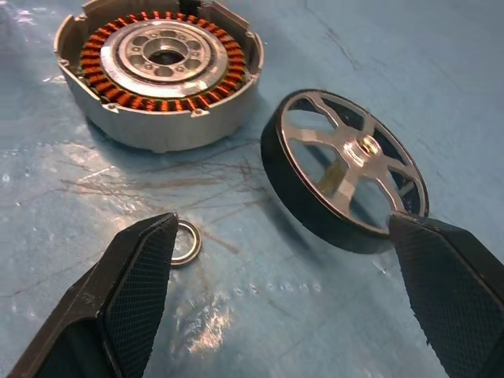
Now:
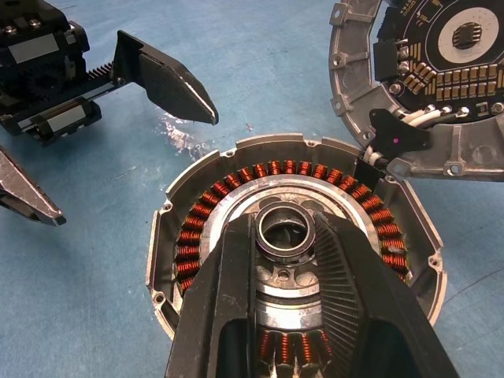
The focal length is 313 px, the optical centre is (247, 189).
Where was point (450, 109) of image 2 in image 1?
out of view
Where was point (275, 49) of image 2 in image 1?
out of view
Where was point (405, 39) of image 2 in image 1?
out of view
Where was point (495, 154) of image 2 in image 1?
out of view
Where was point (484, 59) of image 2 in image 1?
out of view
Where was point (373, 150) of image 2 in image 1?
out of view
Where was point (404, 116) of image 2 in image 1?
out of view
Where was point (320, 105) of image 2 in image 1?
out of view
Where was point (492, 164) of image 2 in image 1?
out of view
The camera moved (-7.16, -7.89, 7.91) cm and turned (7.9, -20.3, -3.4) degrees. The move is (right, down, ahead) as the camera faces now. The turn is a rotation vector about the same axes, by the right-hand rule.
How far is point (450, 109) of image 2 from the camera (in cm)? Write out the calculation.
Same point in image 1: out of view, so can't triangulate
Depth ≈ 10.6 cm
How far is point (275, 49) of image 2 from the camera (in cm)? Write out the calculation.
Same point in image 1: out of view, so can't triangulate
Depth ≈ 24.9 cm
